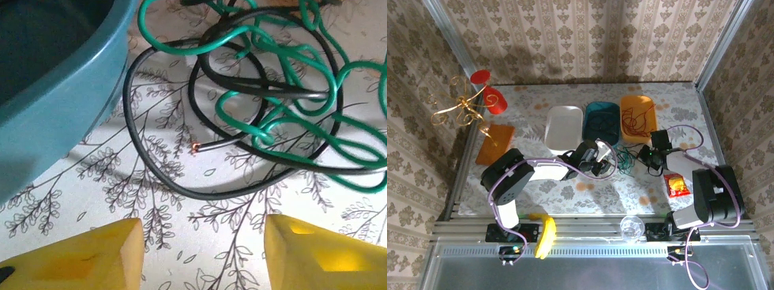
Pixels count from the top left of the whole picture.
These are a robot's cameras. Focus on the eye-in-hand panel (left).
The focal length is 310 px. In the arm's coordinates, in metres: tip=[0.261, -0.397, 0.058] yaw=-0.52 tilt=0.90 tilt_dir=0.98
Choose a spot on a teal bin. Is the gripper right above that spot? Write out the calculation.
Teal bin: at (38, 88)
Going straight down, the gripper lands at: (196, 241)
Error right in the picture ≈ -0.045 m
Error up in the picture ≈ 0.033 m
Picture right, in the arm's axes = (cos(yaw), sin(yaw)) = (cos(-0.52), sin(-0.52)) = (0.868, -0.497)
Picture up, in the arm's axes = (-sin(yaw), cos(yaw)) = (0.497, 0.868)
Move = error right × picture right + error up × picture up = -0.045 × (0.868, -0.497) + 0.033 × (0.497, 0.868) = (-0.023, 0.051) m
Target = tip + move = (0.261, -0.397) + (-0.023, 0.051) = (0.238, -0.346) m
Length of the move = √((-0.023)² + 0.051²) = 0.056 m
Lined up (within 0.02 m)? 0.056 ≥ 0.02, so no
